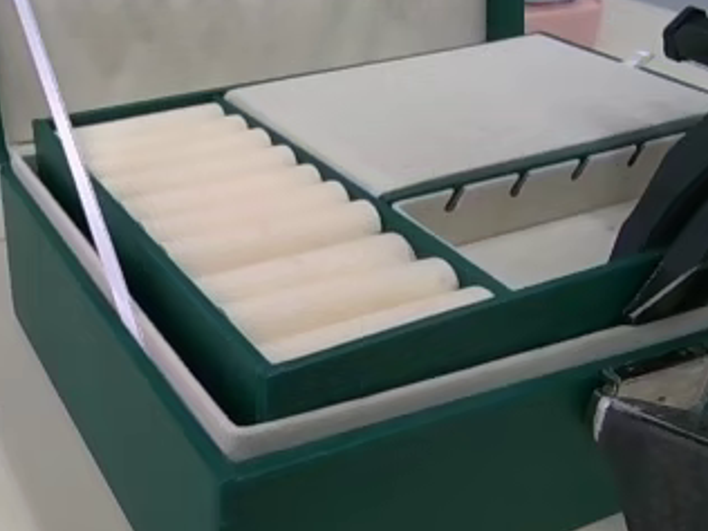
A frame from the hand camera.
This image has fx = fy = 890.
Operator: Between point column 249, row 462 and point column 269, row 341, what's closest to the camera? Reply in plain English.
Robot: Looking at point column 249, row 462 and point column 269, row 341, the camera sits closer to point column 249, row 462.
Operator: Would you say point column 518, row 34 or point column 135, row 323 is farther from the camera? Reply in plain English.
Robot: Of point column 518, row 34 and point column 135, row 323, the one with the larger depth is point column 518, row 34.
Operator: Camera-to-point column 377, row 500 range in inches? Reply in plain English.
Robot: From where the picture was taken, point column 377, row 500 is about 7.6 inches away.
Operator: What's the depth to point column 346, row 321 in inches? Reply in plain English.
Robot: The range from the camera to point column 346, row 321 is 8.2 inches.
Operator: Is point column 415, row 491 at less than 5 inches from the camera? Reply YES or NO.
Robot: NO.
